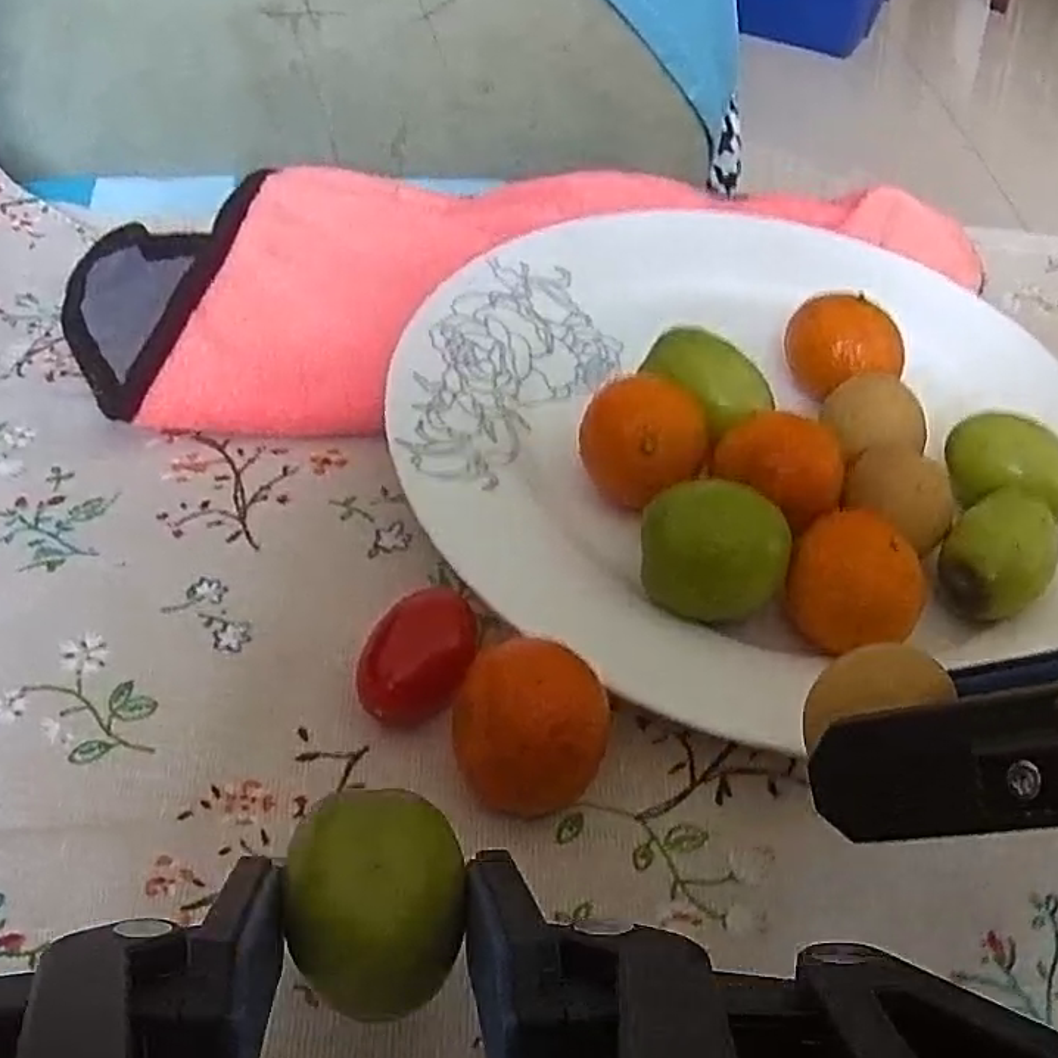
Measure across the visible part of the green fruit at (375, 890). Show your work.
Actual size ≈ 3.0 cm
Edges: (375, 789), (375, 1023)
Apparent size = 1023 - 789 = 234 px
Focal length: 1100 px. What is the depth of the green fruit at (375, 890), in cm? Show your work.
Distance = focal length · actual size / apparent size = 1100 · 3.0 / 234 = 14.1 cm
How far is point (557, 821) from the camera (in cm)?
20.5
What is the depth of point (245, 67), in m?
0.41
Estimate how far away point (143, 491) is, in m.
0.28
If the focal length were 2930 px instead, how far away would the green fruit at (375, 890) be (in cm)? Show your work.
Distance = focal length · actual size / apparent size = 2930 · 3.0 / 234 = 37.6 cm
